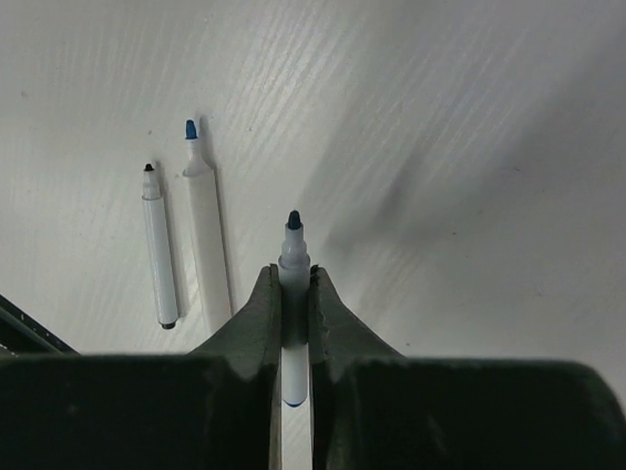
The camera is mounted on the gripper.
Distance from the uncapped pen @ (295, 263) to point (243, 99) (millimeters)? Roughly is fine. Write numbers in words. Sixty-seven millimetres
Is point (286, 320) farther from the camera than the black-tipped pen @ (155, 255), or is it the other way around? The black-tipped pen @ (155, 255)
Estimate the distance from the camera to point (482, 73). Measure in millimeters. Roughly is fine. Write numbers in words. One hundred twenty-three millimetres
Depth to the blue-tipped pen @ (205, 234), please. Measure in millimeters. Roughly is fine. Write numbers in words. One hundred seventy-nine millimetres
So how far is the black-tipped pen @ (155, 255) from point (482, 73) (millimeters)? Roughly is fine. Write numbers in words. One hundred fifty millimetres
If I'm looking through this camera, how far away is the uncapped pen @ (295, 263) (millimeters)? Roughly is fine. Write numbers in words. One hundred twenty-three millimetres
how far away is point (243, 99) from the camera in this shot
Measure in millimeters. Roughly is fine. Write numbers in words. One hundred fifty-three millimetres
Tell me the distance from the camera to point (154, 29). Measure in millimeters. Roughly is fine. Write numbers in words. One hundred fifty-three millimetres
